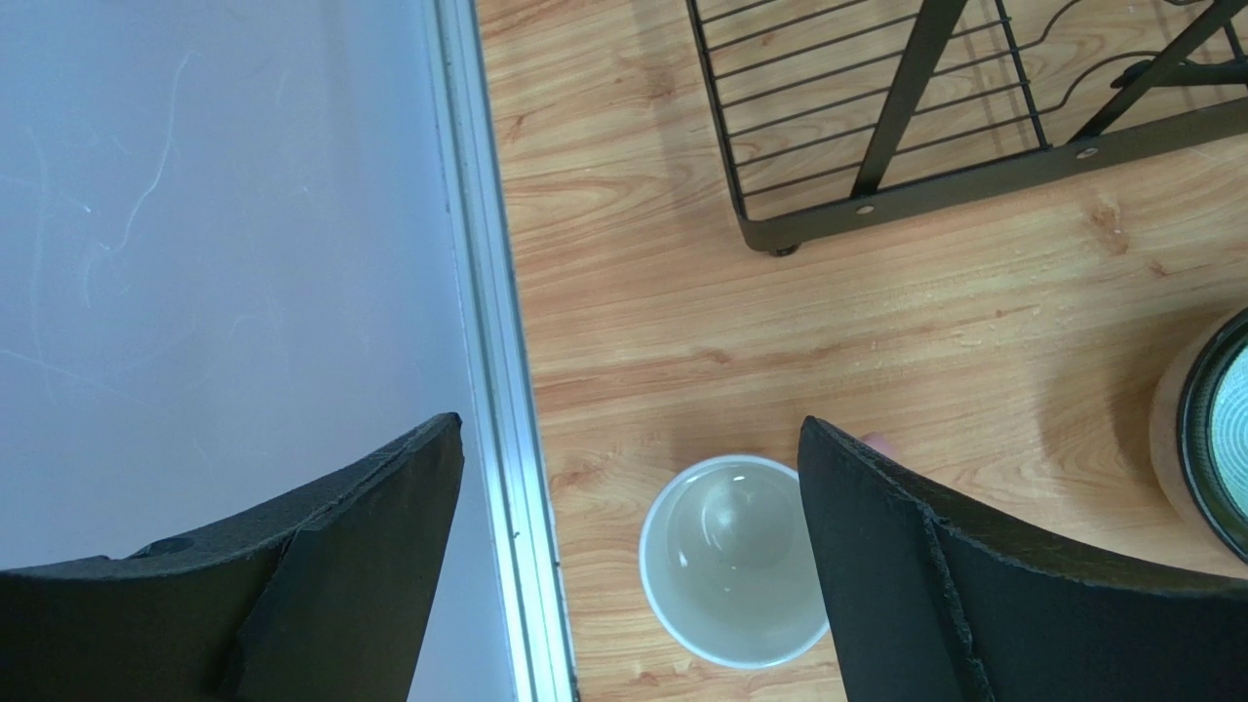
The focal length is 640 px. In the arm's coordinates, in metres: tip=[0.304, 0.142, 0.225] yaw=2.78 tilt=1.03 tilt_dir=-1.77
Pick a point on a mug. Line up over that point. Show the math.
Mug: at (733, 560)
Spot straight below the gripper: (727, 441)
Offset right in the picture ≈ 0.003 m
Offset up in the picture ≈ -0.063 m
Picture right, in the arm's axes = (cos(yaw), sin(yaw)) = (cos(2.78), sin(2.78)) = (-0.935, 0.354)
Picture up, in the arm's axes = (-sin(yaw), cos(yaw)) = (-0.354, -0.935)
Move = offset right · picture right + offset up · picture up = 0.003 · (-0.935, 0.354) + (-0.063) · (-0.354, -0.935) = (0.019, 0.060) m
Target = tip + move = (0.304, 0.142) + (0.019, 0.060) = (0.323, 0.202) m
Distance to move = √(0.019² + 0.060²) = 0.063 m
Lined up to begin with (within 0.02 m)? 0.063 ≥ 0.02, so no
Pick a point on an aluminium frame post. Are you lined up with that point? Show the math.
Aluminium frame post: at (489, 352)
Spot straight below the gripper: (727, 441)
Offset right in the picture ≈ -0.162 m
Offset up in the picture ≈ 0.058 m
Picture right, in the arm's axes = (cos(yaw), sin(yaw)) = (cos(2.78), sin(2.78)) = (-0.935, 0.354)
Picture up, in the arm's axes = (-sin(yaw), cos(yaw)) = (-0.354, -0.935)
Move = offset right · picture right + offset up · picture up = -0.162 · (-0.935, 0.354) + 0.058 · (-0.354, -0.935) = (0.131, -0.112) m
Target = tip + move = (0.304, 0.142) + (0.131, -0.112) = (0.435, 0.030) m
Distance to move = √(0.131² + (-0.112)²) = 0.172 m
Lined up (within 0.02 m)? 0.172 ≥ 0.02, so no
